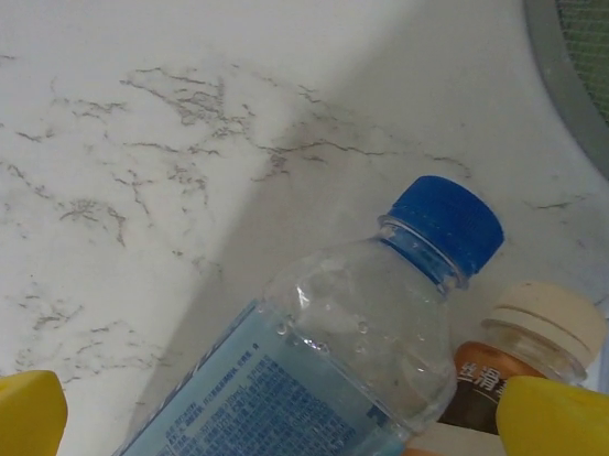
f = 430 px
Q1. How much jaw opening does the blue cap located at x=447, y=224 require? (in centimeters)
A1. About 1.9cm.

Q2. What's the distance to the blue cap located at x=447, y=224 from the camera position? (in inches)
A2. About 4.8in.

